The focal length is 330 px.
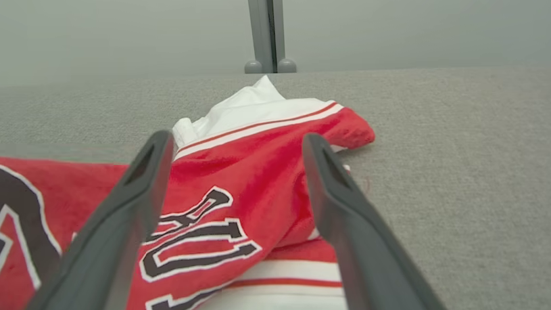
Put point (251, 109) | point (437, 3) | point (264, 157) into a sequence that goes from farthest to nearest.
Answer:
1. point (437, 3)
2. point (251, 109)
3. point (264, 157)

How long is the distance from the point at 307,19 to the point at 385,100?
0.350m

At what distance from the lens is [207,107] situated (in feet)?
1.093

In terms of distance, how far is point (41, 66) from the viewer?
746mm

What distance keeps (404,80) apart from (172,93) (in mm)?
256

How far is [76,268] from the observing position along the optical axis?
2.37 inches

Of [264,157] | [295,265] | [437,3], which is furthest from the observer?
[437,3]

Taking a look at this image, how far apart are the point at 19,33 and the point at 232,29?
518mm

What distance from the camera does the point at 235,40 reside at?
653 mm

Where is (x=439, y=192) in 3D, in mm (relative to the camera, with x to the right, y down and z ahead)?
(109, 24, 236)

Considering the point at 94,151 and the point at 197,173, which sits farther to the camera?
the point at 94,151

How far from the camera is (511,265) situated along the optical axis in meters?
0.196

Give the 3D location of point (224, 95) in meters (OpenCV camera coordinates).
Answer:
(-0.056, -0.065, 0.353)

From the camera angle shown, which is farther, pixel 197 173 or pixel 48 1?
pixel 48 1

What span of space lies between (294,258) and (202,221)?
0.180 ft

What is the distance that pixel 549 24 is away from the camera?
568 mm

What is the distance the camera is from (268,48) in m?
0.661

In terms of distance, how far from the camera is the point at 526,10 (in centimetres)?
55.8

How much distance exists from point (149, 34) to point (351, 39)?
1.356 feet

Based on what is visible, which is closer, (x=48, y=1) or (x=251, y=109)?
(x=251, y=109)

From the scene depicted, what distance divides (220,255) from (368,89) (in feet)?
0.808

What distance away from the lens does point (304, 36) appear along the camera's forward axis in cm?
63.3

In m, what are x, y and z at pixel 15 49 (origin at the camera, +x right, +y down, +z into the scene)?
(-0.637, -0.255, 0.723)
